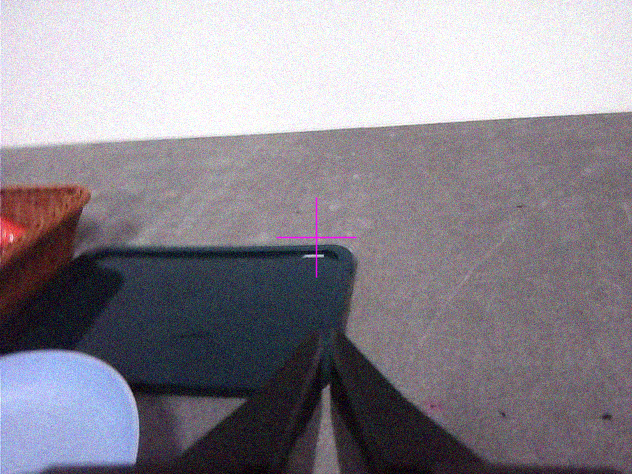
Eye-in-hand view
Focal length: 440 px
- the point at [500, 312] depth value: 32 cm
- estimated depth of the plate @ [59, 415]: 28 cm
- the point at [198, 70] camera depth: 73 cm
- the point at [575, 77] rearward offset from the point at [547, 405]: 40 cm
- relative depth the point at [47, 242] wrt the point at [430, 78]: -29 cm
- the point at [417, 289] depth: 35 cm
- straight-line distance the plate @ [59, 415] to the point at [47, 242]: 17 cm
